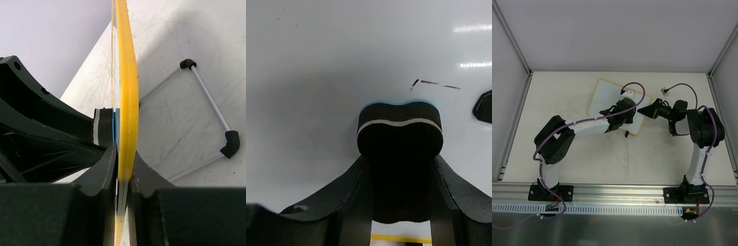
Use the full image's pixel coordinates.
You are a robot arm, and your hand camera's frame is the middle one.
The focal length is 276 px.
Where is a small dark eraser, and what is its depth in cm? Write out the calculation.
Position in the image: (399, 136)
Edges: (356, 131), (441, 129)
Apparent size = √((441 - 356)² + (131 - 129)²) = 85 px
Physical size ≈ 3.9 cm
Depth = focal length × physical size / apparent size = 276 × 3.9 / 85 = 12.7 cm
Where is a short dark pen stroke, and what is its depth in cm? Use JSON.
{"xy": [436, 83], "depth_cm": 12.4}
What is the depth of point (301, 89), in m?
0.128
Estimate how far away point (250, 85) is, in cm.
12.6
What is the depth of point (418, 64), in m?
0.120
